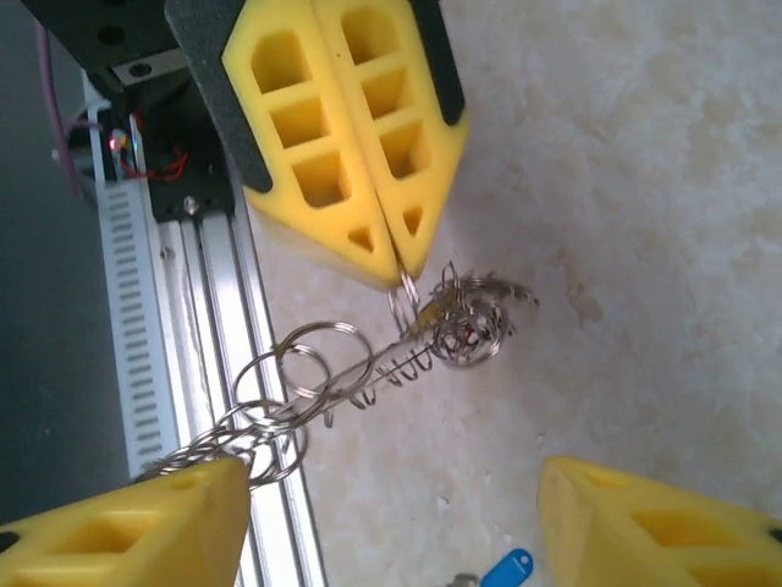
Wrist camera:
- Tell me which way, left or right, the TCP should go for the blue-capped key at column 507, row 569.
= right
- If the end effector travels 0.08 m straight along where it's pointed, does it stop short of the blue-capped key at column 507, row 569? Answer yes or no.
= yes
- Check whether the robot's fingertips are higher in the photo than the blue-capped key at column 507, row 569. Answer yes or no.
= yes
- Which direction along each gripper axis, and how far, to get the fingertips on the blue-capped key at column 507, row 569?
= right: 0.090 m, down: 0.276 m and forward: 0.172 m
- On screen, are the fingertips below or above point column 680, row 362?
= below
